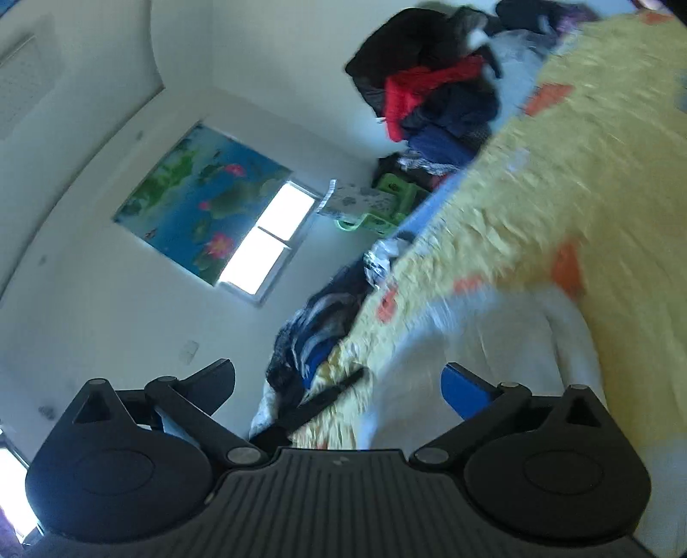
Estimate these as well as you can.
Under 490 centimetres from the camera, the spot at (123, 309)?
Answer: Yes.
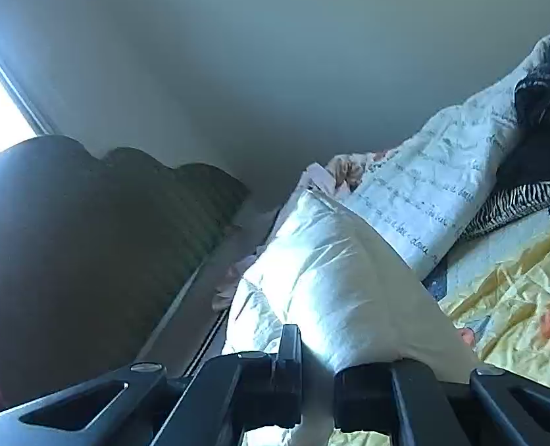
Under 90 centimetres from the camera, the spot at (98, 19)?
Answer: No.
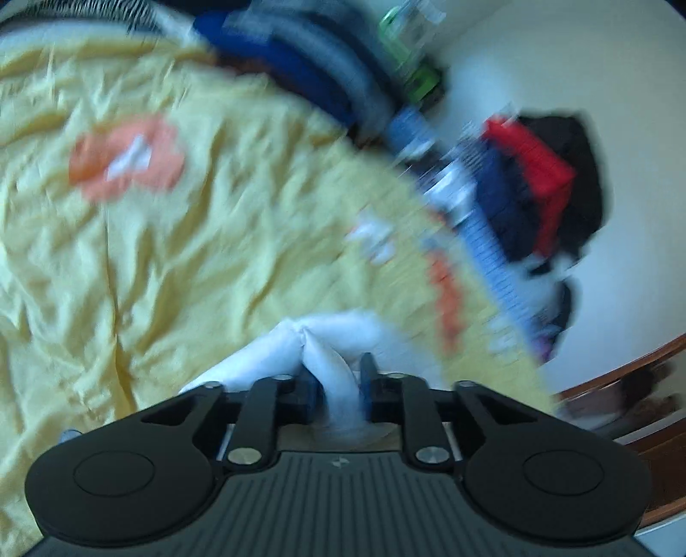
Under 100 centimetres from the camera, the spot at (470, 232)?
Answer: Yes.
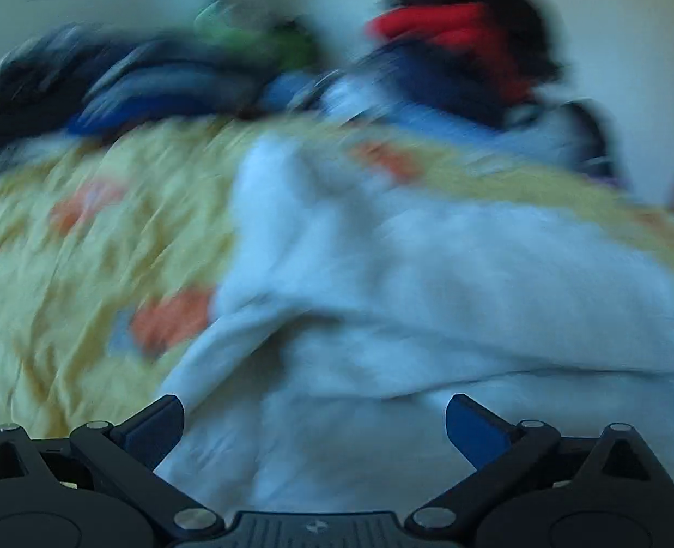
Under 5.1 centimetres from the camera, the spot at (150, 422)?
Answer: No.
